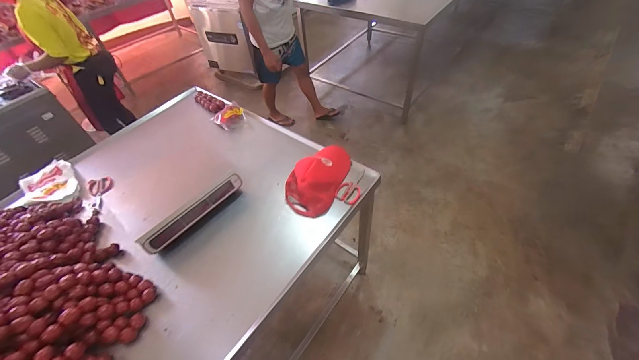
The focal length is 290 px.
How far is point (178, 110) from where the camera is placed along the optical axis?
1622 mm

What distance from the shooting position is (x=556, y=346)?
1517 millimetres

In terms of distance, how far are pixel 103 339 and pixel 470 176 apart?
2.299m

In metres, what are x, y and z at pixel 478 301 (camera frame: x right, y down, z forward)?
(0.890, 0.681, 1.630)

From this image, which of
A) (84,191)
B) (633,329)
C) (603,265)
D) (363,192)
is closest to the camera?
(363,192)

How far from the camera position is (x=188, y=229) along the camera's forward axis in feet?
3.188

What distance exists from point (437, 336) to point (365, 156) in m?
1.456

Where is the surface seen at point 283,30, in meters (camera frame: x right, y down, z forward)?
(-0.273, -1.149, 2.234)

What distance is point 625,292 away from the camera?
5.427 feet

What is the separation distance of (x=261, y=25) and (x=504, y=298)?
233.4cm

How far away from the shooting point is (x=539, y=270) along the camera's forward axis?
1805mm

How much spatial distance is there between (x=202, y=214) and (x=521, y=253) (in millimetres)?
1929

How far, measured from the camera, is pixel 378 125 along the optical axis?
111.52 inches

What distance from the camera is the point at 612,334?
1.529m

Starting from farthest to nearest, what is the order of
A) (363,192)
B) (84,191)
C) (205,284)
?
(84,191) → (363,192) → (205,284)

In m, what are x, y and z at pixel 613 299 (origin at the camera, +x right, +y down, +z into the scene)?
(1.659, 0.674, 1.640)

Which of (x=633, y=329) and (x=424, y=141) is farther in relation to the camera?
(x=424, y=141)

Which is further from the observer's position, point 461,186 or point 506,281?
point 461,186

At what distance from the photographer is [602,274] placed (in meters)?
1.770

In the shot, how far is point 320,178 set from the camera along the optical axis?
3.422 feet

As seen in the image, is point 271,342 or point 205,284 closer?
point 205,284

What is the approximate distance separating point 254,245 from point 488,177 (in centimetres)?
187.4

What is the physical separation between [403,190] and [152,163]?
1753mm
